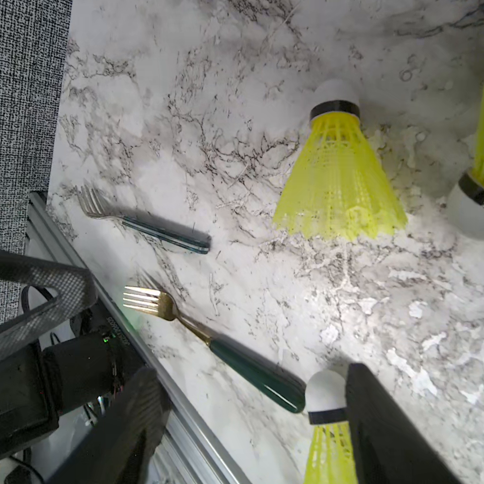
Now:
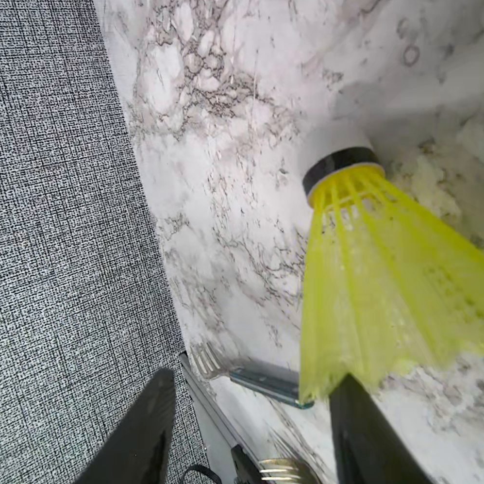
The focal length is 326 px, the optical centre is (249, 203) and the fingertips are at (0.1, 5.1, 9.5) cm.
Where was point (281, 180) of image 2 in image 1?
[272, 94]
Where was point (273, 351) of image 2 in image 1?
[183, 212]
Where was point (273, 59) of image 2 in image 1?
[318, 8]
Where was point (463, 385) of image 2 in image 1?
[328, 254]
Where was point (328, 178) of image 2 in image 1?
[333, 113]
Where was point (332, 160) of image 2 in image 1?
[339, 104]
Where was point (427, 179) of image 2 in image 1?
[374, 144]
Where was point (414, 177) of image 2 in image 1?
[368, 139]
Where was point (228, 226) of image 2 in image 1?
[190, 101]
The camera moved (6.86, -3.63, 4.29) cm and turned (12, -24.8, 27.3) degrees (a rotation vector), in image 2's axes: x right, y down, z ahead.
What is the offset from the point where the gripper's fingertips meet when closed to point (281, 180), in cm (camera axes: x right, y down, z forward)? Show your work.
Same point in image 1: (272, 94)
Lens distortion: small
With the camera's turn undone = (272, 94) rotated by (-12, 24.8, -27.3) degrees = (375, 125)
Disparity in x = 375 - 281 = 94 px
Pixels from centre = 375 - 249 = 126 px
Depth = (focal length × move right - pixels from centre × move ahead) / disparity = (326 × 6.86 - 126 × 4.29) / 94 = (2236.36 - 540.54) / 94 = 1695.82 / 94 = 18.0 cm
Right of the camera = (x - centre x) × depth / focal length = (281 - 249) × 18.0 / 326 = 1.8 cm
Down from the camera = (y - centre y) × depth / focal length = (180 - 203) × 18.0 / 326 = -1.3 cm
From the fingertips = (right, down, depth) - fingertips = (1.8, -1.3, 18.0) - (0.1, 5.1, 9.5) = (1.7, -6.4, 8.5) cm
Is that point where the fingertips would close? no
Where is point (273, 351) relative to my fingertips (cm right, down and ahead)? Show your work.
Same point in image 1: (183, 212)
Lens distortion: small
With the camera's turn undone = (183, 212) rotated by (-12, 24.8, -27.3) degrees = (351, 277)
Disparity in x = 351 - 273 = 78 px
Pixels from centre = 351 - 249 = 102 px
Depth = (focal length × move right - pixels from centre × move ahead) / disparity = (326 × 6.86 - 102 × 4.29) / 78 = (2236.36 - 437.58) / 78 = 1798.78 / 78 = 23.1 cm
Right of the camera ≈ 1.7 cm
Down from the camera ≈ 9.7 cm
From the fingertips = (right, down, depth) - fingertips = (1.7, 9.7, 23.1) - (0.1, 5.1, 9.5) = (1.6, 4.6, 13.6) cm
Is that point where the fingertips would close? no
